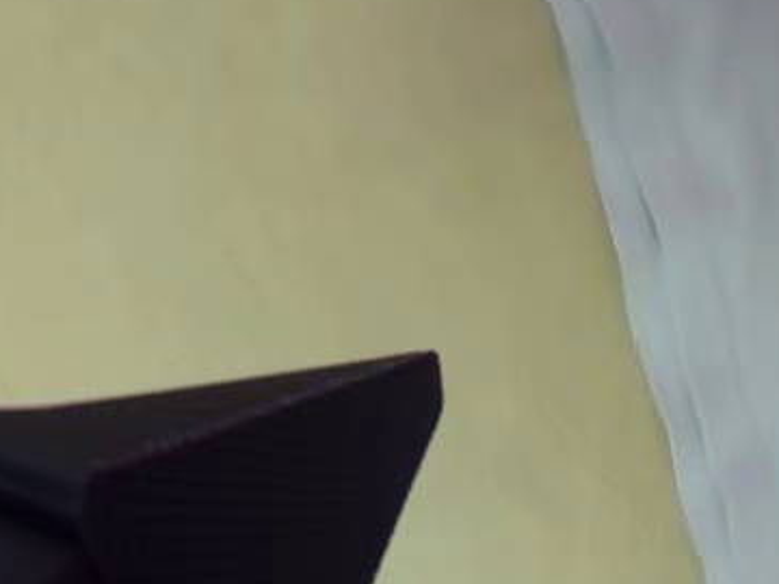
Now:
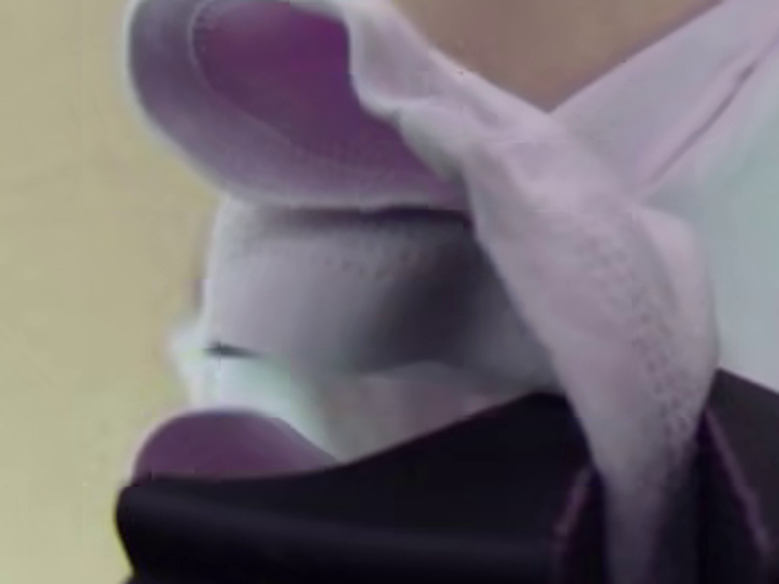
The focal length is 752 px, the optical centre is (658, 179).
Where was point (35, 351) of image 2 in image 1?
out of view
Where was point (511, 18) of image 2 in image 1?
out of view
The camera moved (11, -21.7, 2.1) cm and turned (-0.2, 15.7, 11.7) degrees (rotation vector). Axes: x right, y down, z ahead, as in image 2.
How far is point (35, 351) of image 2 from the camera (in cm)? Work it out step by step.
Match in image 1: out of view, so can't triangulate
Estimated depth ≈ 21.8 cm
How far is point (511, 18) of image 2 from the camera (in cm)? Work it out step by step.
Match in image 1: out of view, so can't triangulate
Estimated depth ≈ 33.7 cm
